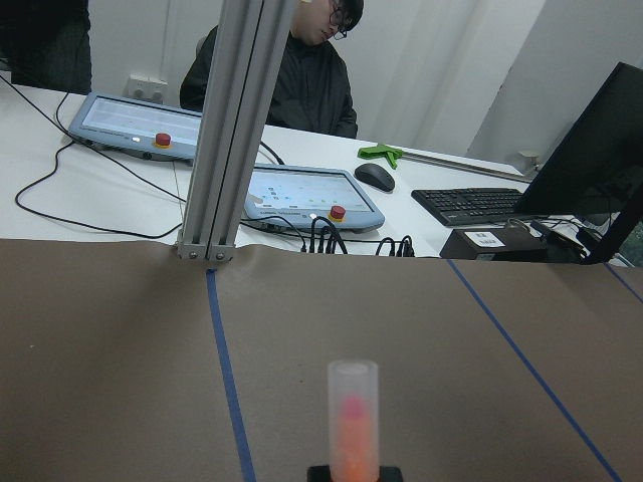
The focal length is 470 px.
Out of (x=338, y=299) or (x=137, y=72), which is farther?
(x=137, y=72)

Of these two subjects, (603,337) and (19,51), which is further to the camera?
(19,51)

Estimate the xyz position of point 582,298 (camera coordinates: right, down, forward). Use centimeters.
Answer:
(45.1, 9.7, 80.6)

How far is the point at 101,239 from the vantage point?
72.1cm

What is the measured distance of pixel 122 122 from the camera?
974 mm

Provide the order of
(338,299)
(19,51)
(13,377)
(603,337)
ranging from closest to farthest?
(13,377)
(338,299)
(603,337)
(19,51)

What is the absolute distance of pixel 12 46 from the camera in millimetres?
1092

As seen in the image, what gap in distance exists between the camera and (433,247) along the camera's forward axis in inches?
39.70

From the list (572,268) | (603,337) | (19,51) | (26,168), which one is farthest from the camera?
(19,51)

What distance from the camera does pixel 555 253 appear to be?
3.481 ft

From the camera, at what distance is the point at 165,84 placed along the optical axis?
2261 mm

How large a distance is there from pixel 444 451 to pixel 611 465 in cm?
21.2

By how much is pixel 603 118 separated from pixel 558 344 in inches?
17.70

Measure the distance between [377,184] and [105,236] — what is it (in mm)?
658

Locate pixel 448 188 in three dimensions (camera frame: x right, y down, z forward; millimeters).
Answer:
(354, -153, 1302)

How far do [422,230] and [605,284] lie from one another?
36.9 cm

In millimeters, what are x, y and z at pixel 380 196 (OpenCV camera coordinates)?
(142, -113, 1128)

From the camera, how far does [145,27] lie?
2108 mm

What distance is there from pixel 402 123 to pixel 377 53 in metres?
0.397

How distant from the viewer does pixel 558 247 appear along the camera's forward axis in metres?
1.098

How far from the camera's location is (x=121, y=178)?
2.832 ft

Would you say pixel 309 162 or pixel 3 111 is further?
pixel 309 162

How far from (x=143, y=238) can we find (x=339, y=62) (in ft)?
3.681
